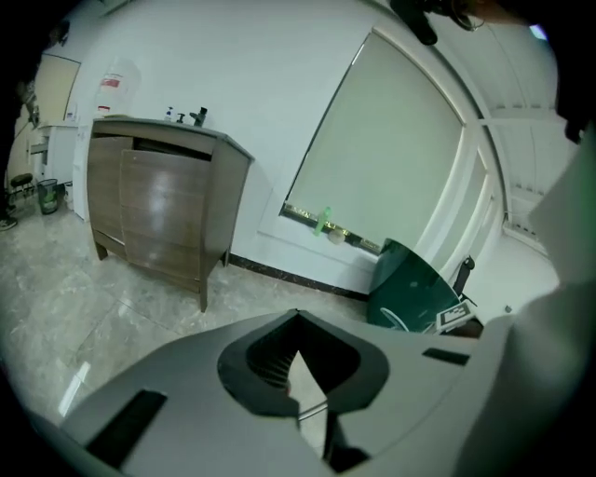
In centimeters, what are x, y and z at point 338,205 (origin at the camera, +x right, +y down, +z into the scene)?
(34.0, -29.3, 109.8)

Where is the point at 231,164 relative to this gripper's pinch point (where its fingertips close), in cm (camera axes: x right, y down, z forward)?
(-25.7, -34.9, 36.2)

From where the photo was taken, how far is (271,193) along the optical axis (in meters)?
0.861

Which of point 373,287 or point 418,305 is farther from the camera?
point 373,287

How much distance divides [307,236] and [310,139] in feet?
2.105

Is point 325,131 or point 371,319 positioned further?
point 371,319

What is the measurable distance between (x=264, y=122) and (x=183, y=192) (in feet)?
2.147

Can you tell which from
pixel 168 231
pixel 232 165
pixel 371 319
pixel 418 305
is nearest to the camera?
pixel 168 231

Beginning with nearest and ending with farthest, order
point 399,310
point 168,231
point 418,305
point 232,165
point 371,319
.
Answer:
1. point 168,231
2. point 232,165
3. point 418,305
4. point 399,310
5. point 371,319

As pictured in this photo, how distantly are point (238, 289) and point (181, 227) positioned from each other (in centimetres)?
57.6

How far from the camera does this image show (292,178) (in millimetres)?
837

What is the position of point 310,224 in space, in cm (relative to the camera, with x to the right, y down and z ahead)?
(12.2, -14.4, 122.3)

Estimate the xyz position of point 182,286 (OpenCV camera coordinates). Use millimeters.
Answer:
(-516, 205, 522)

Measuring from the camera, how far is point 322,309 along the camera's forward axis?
1012 millimetres

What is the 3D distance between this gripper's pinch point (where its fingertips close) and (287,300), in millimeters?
929

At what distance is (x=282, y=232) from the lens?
0.974 meters

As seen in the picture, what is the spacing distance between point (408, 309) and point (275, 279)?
0.981m

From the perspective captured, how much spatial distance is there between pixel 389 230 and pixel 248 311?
139.5 centimetres

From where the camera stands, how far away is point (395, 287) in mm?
791

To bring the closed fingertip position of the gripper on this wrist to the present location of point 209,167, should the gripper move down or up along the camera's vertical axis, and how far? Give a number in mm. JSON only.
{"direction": "up", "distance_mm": 276}

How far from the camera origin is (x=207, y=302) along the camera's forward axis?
0.624 meters

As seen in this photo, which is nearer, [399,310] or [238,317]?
[238,317]

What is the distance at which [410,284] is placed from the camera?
697 mm

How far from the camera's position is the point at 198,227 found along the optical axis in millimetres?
428

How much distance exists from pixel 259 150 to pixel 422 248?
6.114ft

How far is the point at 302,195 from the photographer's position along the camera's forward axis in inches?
41.20

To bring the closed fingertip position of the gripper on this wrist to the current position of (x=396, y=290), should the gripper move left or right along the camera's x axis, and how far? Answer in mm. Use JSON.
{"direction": "right", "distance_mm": 645}
